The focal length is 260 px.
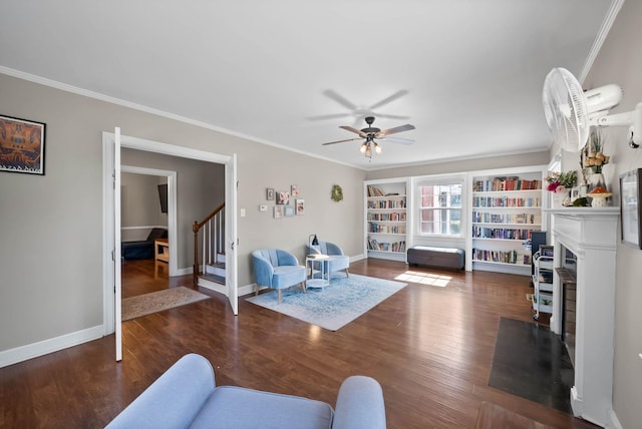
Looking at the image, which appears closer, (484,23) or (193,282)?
(484,23)

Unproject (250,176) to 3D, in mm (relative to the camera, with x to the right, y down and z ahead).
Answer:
(-1166, -620, 4344)

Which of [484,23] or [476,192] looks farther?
[476,192]

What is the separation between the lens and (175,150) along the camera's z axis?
11.2ft

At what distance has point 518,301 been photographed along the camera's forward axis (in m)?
3.93

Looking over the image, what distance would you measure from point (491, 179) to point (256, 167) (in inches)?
200

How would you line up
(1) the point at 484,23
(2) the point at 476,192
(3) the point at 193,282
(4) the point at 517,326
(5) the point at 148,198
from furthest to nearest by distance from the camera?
(5) the point at 148,198 > (2) the point at 476,192 > (3) the point at 193,282 > (4) the point at 517,326 > (1) the point at 484,23

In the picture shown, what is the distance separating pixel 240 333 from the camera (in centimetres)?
296

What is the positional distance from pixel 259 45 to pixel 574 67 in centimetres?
268

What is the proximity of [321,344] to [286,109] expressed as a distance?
2687mm

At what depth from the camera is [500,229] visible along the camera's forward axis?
5.73 meters

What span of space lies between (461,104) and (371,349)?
2858mm

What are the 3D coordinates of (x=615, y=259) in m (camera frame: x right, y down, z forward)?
(1.84, 0.28, 1.65)

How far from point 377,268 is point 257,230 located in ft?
10.3

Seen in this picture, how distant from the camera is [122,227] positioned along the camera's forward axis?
7453 mm

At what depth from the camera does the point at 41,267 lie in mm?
2473

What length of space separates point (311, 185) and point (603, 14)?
4463 mm

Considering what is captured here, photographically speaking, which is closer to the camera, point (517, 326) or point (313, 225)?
point (517, 326)

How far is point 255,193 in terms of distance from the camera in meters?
4.43

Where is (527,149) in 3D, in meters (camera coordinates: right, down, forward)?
(4.08, -1.28, 5.21)

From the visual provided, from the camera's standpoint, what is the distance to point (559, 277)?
2.62 meters

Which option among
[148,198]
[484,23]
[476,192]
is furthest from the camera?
[148,198]

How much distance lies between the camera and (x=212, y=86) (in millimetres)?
2641
